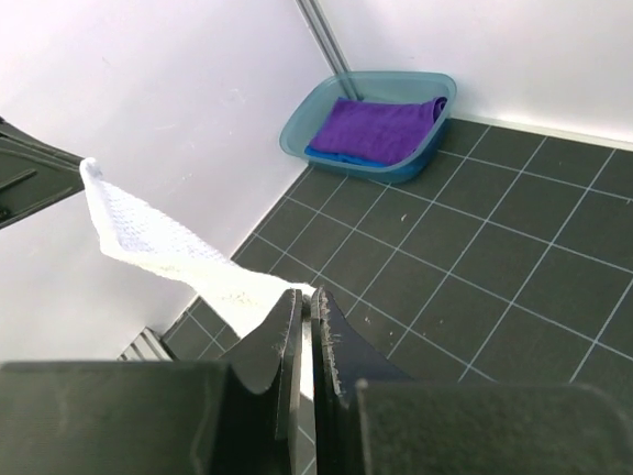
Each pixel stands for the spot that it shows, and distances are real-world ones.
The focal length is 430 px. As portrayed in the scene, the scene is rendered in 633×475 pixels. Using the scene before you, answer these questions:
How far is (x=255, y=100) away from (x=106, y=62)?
11.64 inches

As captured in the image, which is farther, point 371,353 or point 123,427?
point 371,353

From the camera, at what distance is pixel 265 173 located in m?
0.980

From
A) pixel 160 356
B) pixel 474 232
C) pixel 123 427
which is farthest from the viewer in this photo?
pixel 160 356

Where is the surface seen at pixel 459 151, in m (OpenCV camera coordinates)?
(0.266, -0.160, 0.799)

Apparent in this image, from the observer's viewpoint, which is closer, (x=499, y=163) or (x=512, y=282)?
(x=512, y=282)

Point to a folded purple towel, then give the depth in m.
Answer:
(385, 130), 0.865 m

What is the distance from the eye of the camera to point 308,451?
110 millimetres

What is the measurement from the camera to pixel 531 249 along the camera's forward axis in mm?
632

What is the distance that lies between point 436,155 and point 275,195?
0.362m

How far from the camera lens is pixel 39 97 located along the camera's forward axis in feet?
2.163

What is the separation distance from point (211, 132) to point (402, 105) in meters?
0.392

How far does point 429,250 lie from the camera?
2.335ft

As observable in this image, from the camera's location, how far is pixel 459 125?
2.738 feet

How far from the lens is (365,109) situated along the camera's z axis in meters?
0.945

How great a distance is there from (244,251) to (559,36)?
2.184ft

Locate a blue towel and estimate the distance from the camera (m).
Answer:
[330,148], 0.923 m

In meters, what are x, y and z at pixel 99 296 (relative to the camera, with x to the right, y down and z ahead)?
(-0.424, 0.115, 0.832)

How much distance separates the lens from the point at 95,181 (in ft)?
0.907
